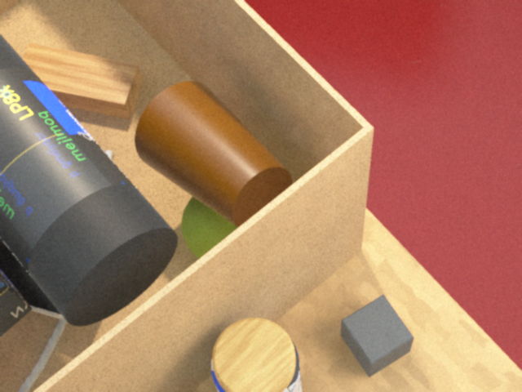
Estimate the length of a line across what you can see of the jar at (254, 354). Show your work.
True size ≈ 5.9 cm
Opposite edges: (212, 354), (298, 354)
Apparent size = 298 - 212 = 86 px
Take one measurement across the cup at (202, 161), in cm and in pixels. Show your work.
True size ≈ 6.7 cm
Opposite edges: (179, 185), (241, 122)
Apparent size = √((241 - 179)² + (185 - 122)²) = 88 px
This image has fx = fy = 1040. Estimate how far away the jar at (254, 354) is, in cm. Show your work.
Distance from the camera = focal length × true size / apparent size = 1040 × 5.9 / 86 = 71.3 cm
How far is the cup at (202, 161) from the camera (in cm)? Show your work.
Distance from the camera = focal length × true size / apparent size = 1040 × 6.7 / 88 = 79.2 cm
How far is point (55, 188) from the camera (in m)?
0.640
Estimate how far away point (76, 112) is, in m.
0.931
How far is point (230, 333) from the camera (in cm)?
71.9
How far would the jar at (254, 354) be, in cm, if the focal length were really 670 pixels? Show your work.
Distance from the camera = focal length × true size / apparent size = 670 × 5.9 / 86 = 46.0 cm
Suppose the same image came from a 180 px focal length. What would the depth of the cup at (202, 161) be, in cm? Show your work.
Distance from the camera = focal length × true size / apparent size = 180 × 6.7 / 88 = 13.7 cm
